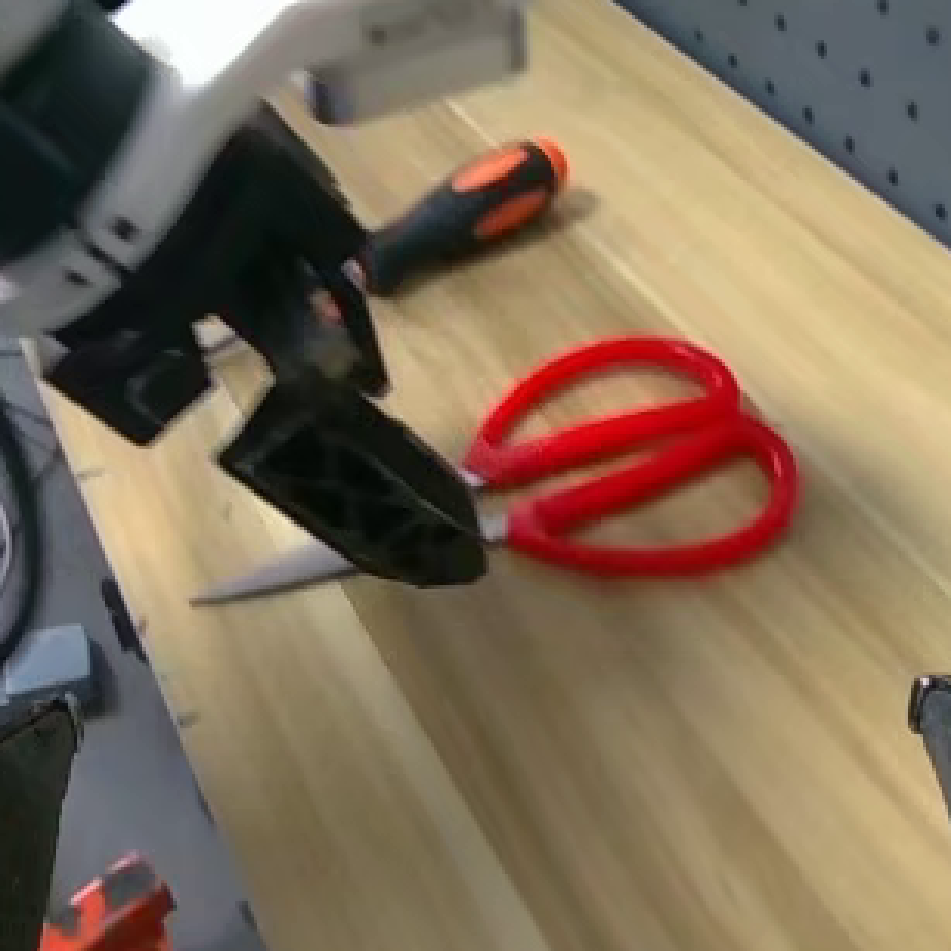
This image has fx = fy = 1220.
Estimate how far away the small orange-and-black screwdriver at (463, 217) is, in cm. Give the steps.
Physical size ≈ 2.8 cm
Opposite edges: (445, 181), (481, 253)
Size in the image = √((481 − 445)² + (253 − 181)²) = 80 px
Depth = focal length × physical size / size in the image = 1220 × 2.8 / 80 = 42.7 cm
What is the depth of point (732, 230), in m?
0.42
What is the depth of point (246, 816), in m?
0.29
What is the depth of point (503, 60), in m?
0.23
